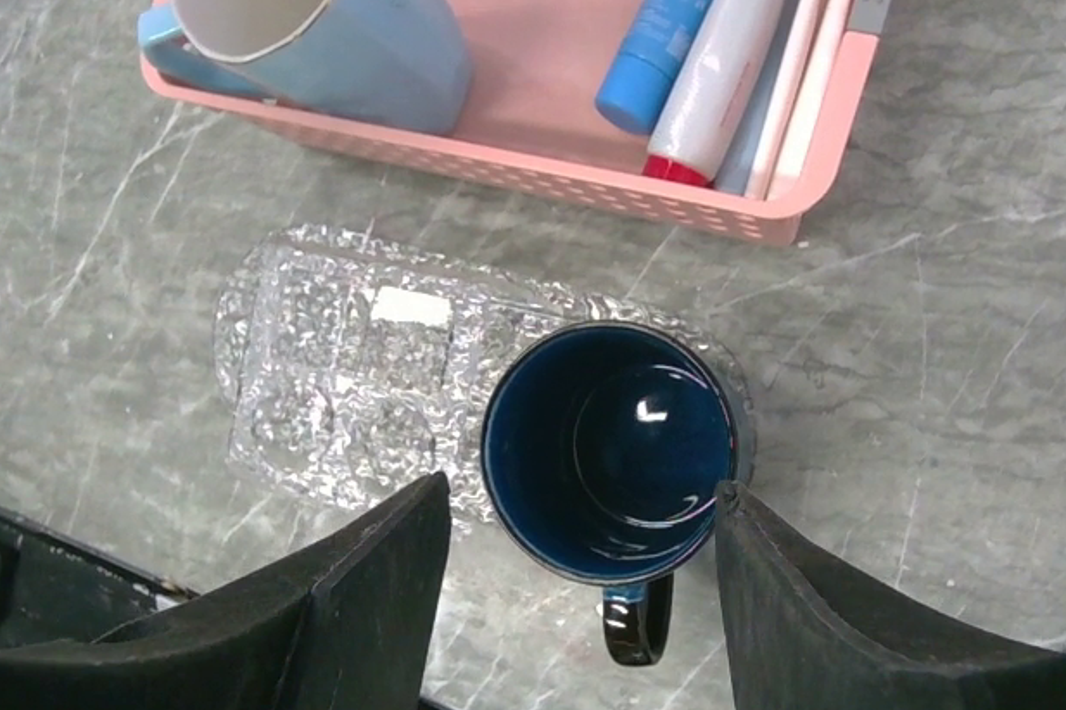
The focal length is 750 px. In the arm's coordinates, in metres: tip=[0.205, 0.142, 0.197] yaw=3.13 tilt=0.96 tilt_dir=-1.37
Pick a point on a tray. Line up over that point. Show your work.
Tray: at (327, 367)
Where the gripper would land: (722, 465)
Gap right in the image ≈ -0.135 m
Gap up in the image ≈ 0.039 m
Image right, in the arm's axes = (cos(yaw), sin(yaw)) = (cos(3.13), sin(3.13)) = (-1.000, 0.012)
Image up, in the arm's axes = (-sin(yaw), cos(yaw)) = (-0.012, -1.000)
Move = gap right * image right + gap up * image up = -0.135 * (-1.000, 0.012) + 0.039 * (-0.012, -1.000) = (0.135, -0.041) m
Target = tip + move = (0.205, 0.142) + (0.135, -0.041) = (0.340, 0.101) m
Distance to move = sqrt(0.135^2 + (-0.041)^2) = 0.141 m
Lined up before the move (within 0.02 m)? 0.141 >= 0.02, so no
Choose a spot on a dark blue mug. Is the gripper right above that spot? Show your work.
Dark blue mug: at (612, 444)
Where the gripper would land: (722, 465)
Gap right in the image ≈ -0.046 m
Gap up in the image ≈ 0.009 m
Image right, in the arm's axes = (cos(yaw), sin(yaw)) = (cos(3.13), sin(3.13)) = (-1.000, 0.012)
Image up, in the arm's axes = (-sin(yaw), cos(yaw)) = (-0.012, -1.000)
Move = gap right * image right + gap up * image up = -0.046 * (-1.000, 0.012) + 0.009 * (-0.012, -1.000) = (0.046, -0.010) m
Target = tip + move = (0.205, 0.142) + (0.046, -0.010) = (0.251, 0.132) m
Distance to move = sqrt(0.046^2 + (-0.010)^2) = 0.047 m
Lined up (within 0.02 m)? 0.047 >= 0.02, so no
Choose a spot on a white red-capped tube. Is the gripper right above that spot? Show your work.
White red-capped tube: at (716, 90)
Where the gripper would land: (722, 465)
Gap right in the image ≈ 0.005 m
Gap up in the image ≈ 0.152 m
Image right, in the arm's axes = (cos(yaw), sin(yaw)) = (cos(3.13), sin(3.13)) = (-1.000, 0.012)
Image up, in the arm's axes = (-sin(yaw), cos(yaw)) = (-0.012, -1.000)
Move = gap right * image right + gap up * image up = 0.005 * (-1.000, 0.012) + 0.152 * (-0.012, -1.000) = (-0.007, -0.152) m
Target = tip + move = (0.205, 0.142) + (-0.007, -0.152) = (0.198, -0.010) m
Distance to move = sqrt((-0.007)^2 + (-0.152)^2) = 0.152 m
Lined up (within 0.02 m)? 0.152 >= 0.02, so no
